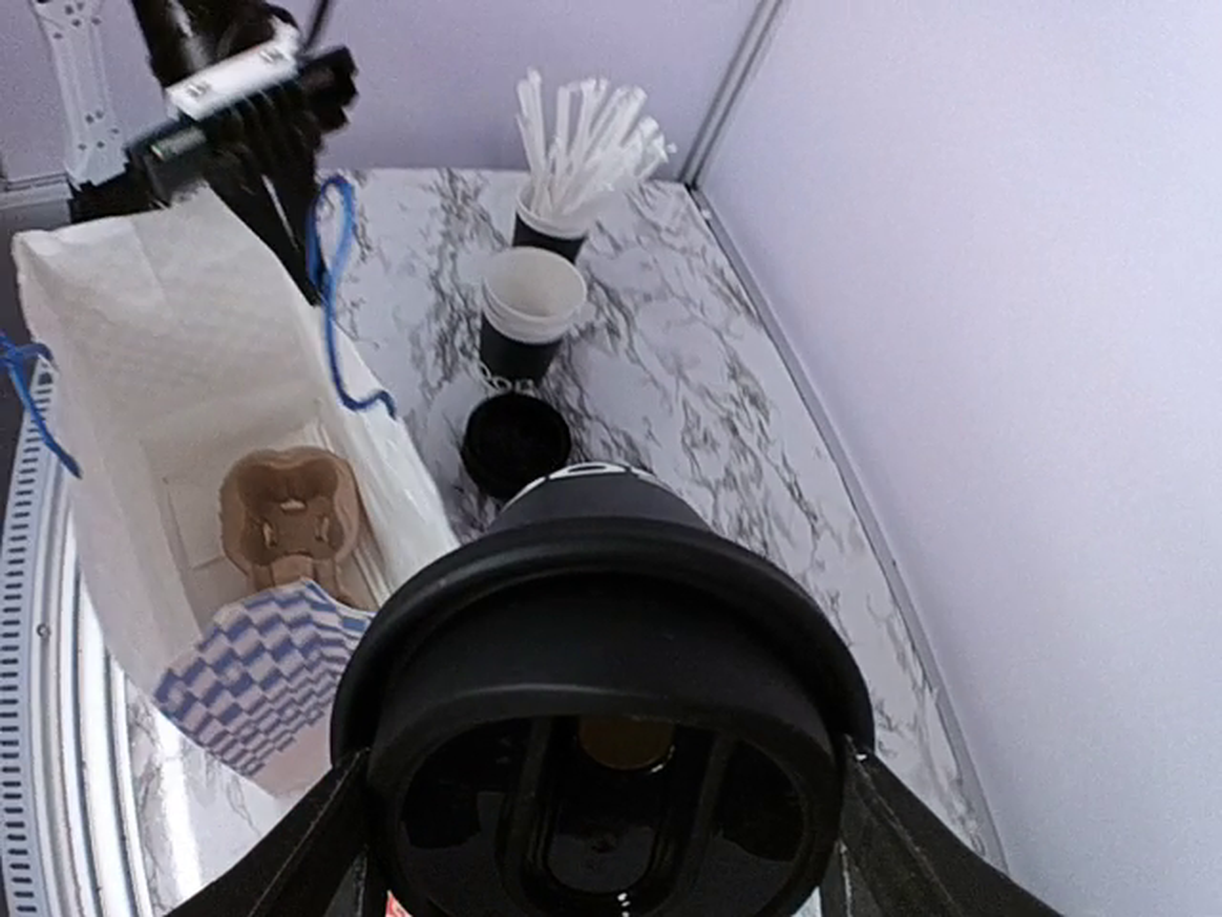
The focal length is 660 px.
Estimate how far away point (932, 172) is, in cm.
55.0
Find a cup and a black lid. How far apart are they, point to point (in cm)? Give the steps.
Cup: at (531, 287), depth ≈ 54.1 cm
Black lid: at (516, 444), depth ≈ 56.4 cm
Difference across the image ≈ 13.2 cm
Depth difference = 56.4 - 54.1 = 2.3 cm
Straight-line distance = sqrt(difference across the image^2 + depth difference^2) = sqrt(13.2^2 + 2.3^2) = 13.4 cm
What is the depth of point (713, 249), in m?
0.861
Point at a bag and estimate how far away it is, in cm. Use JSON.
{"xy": [180, 333], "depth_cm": 35.4}
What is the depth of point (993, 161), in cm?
48.3
